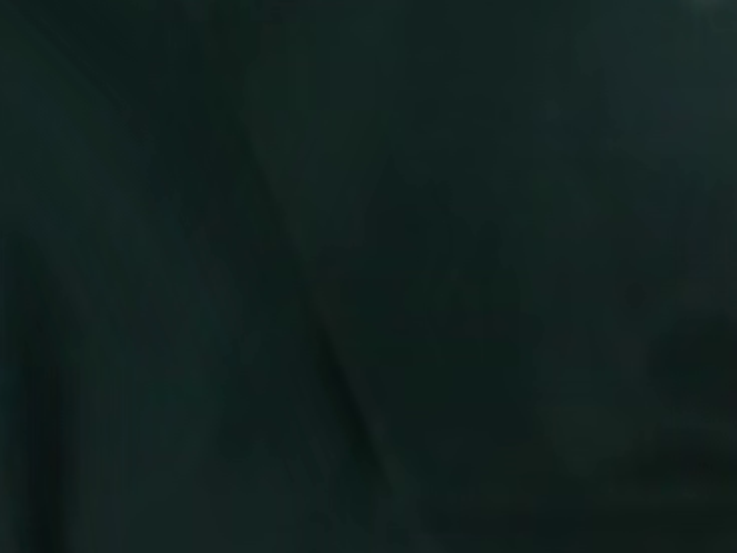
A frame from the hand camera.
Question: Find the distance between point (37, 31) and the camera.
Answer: Approximately 8.9 inches

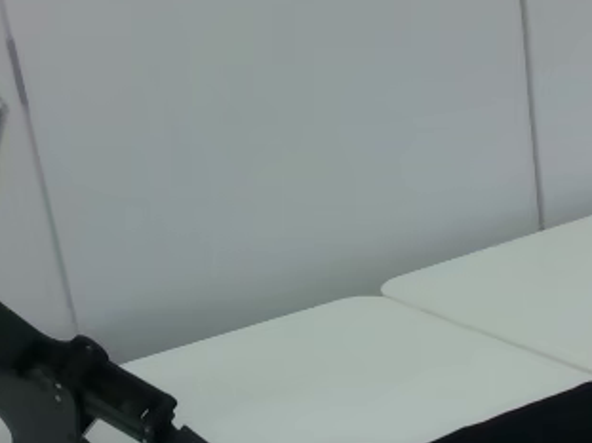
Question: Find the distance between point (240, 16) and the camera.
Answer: Approximately 33.1 inches

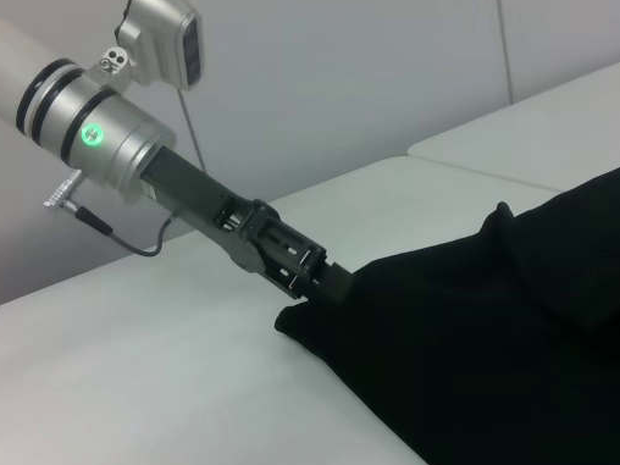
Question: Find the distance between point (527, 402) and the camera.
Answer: Approximately 14.7 inches

